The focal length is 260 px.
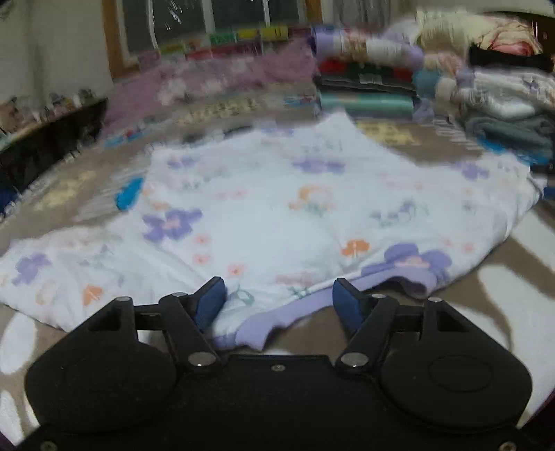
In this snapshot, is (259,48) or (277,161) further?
(259,48)

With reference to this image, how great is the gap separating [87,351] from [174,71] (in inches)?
67.63

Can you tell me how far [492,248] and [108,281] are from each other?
30.5cm

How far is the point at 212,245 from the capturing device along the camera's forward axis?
0.188 m

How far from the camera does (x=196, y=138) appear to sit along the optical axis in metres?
0.524

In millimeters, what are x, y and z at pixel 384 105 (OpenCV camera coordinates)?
(220, -245, 467)

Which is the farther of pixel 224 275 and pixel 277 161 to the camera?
pixel 277 161

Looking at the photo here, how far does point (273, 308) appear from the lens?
5.66 inches

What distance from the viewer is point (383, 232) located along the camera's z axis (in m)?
0.180

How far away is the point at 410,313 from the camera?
83 millimetres

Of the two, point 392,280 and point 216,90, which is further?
point 216,90

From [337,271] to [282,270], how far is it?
3.5 centimetres

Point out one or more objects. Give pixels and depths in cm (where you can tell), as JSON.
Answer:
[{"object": "white garment", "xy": [277, 211], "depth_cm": 20.8}, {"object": "patterned blanket", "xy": [502, 277]}]

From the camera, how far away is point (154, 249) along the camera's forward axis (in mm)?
187

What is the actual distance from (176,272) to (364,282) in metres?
0.126

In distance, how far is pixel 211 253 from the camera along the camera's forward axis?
0.182 m

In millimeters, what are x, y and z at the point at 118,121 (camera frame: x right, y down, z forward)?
(-1010, -644, 1307)

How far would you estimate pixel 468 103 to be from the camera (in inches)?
15.32
